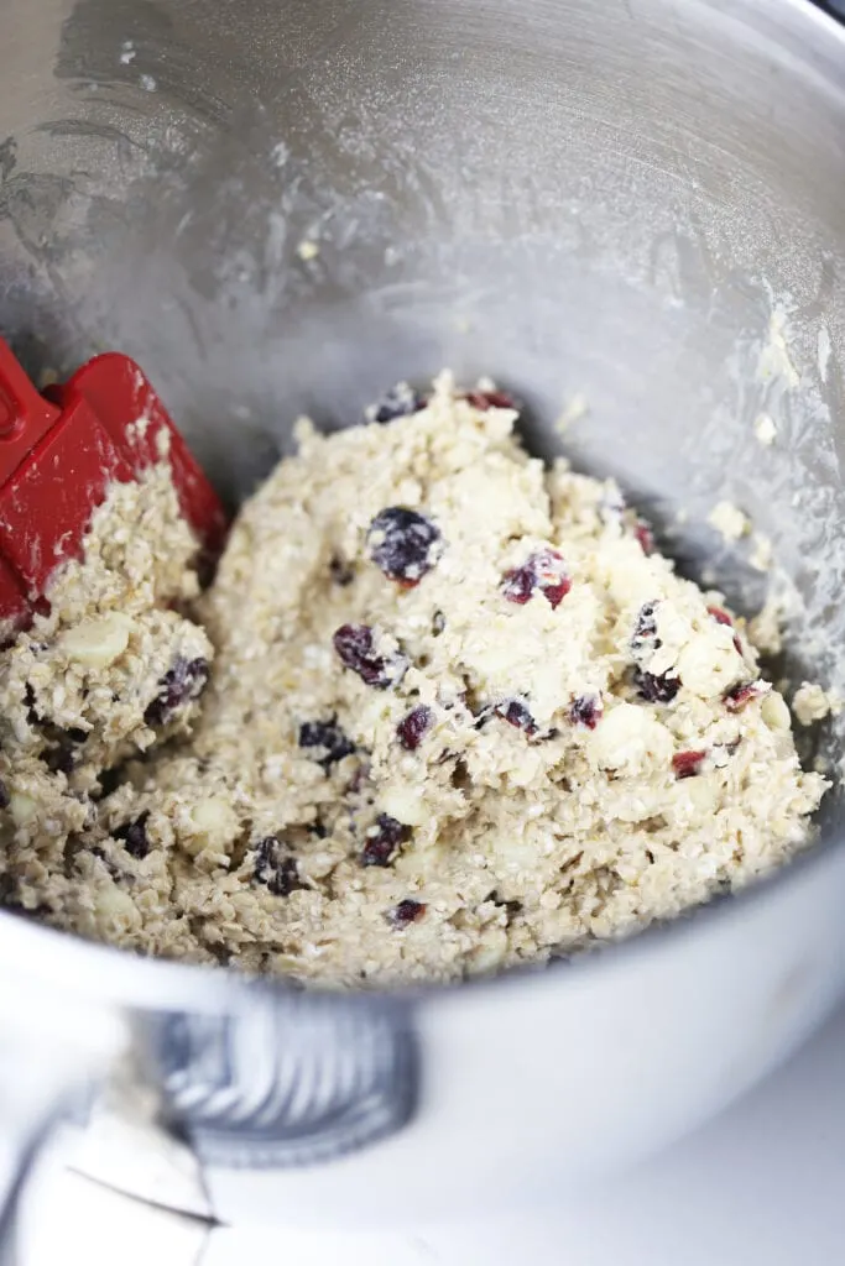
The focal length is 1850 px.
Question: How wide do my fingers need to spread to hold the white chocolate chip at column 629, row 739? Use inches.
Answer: 0.5 inches

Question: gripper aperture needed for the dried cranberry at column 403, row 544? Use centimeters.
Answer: 1.1 centimeters

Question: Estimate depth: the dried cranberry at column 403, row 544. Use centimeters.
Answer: 29.6 centimeters

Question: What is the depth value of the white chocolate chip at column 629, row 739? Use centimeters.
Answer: 27.5 centimeters

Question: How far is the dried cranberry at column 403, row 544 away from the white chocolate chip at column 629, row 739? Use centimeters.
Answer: 5.0 centimeters

